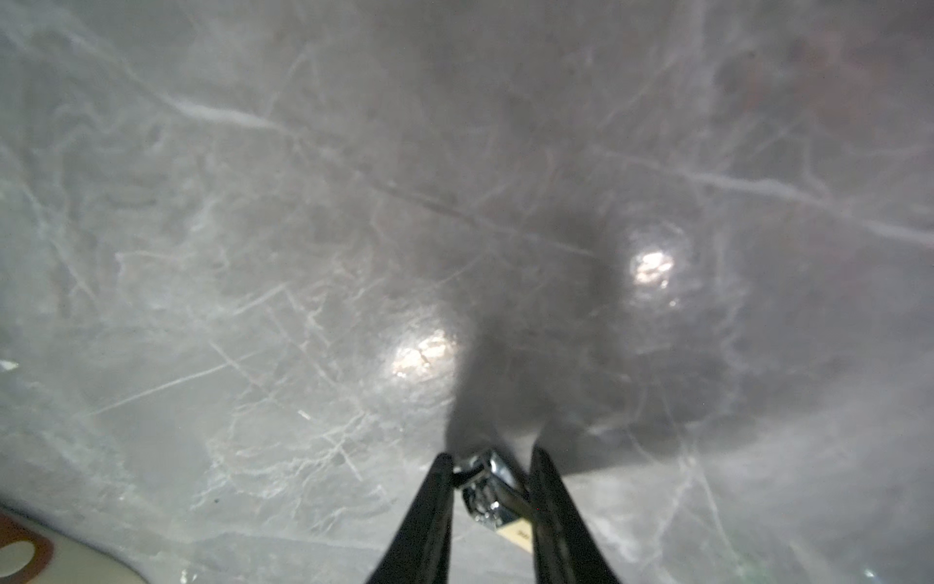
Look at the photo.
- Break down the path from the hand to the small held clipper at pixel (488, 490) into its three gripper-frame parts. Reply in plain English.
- Should be 0.3 cm right, 0.4 cm down and 0.2 cm back.
